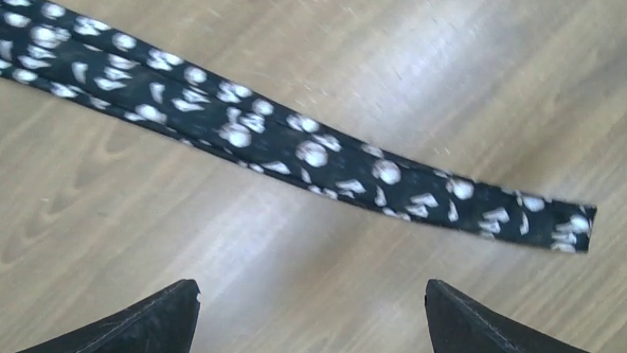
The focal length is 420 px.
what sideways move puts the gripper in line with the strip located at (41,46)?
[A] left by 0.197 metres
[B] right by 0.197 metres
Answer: [A] left by 0.197 metres
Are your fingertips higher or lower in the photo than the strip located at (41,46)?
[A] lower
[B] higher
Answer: [A] lower
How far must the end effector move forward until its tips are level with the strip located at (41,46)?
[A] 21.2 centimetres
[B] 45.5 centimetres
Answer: [A] 21.2 centimetres
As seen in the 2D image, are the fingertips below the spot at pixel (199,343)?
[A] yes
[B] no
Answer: [B] no
